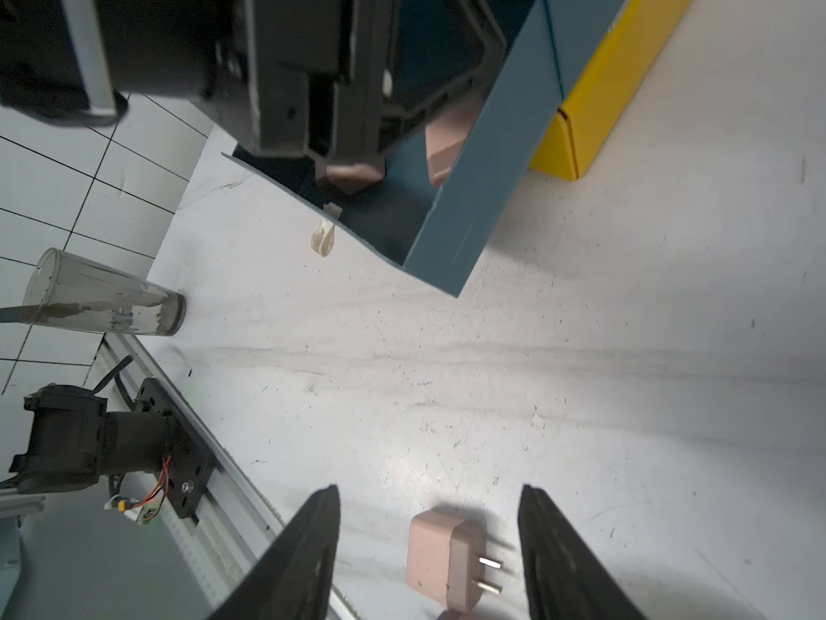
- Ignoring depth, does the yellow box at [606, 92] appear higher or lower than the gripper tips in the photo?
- The yellow box at [606, 92] is higher in the photo.
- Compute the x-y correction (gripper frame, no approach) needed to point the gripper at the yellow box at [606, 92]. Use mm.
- It's 110 mm right and 105 mm up.
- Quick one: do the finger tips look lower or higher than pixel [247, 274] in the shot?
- In the shot, the finger tips appear lower than pixel [247, 274].
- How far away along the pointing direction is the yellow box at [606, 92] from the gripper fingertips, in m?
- Roughly 0.190 m ahead of the tips.
